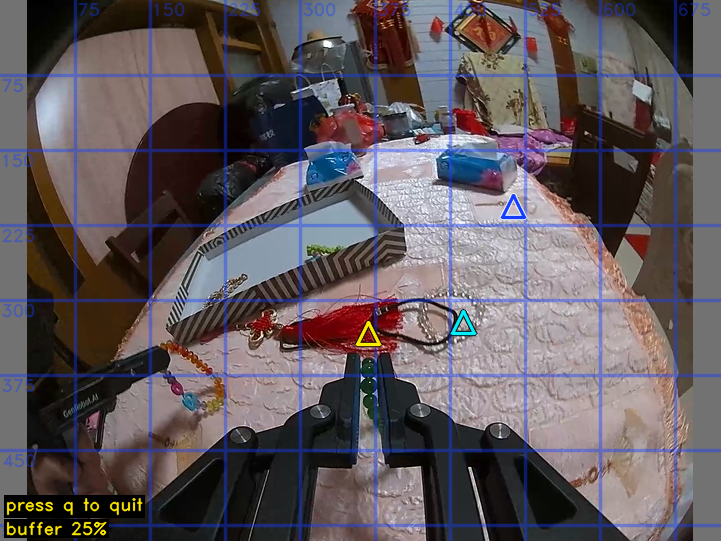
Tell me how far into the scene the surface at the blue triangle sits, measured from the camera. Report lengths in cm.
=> 32.8
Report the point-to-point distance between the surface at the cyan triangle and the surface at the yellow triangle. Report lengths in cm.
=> 8.5
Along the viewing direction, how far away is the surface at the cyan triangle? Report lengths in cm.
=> 21.4
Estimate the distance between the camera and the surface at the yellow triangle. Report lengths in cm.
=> 22.9
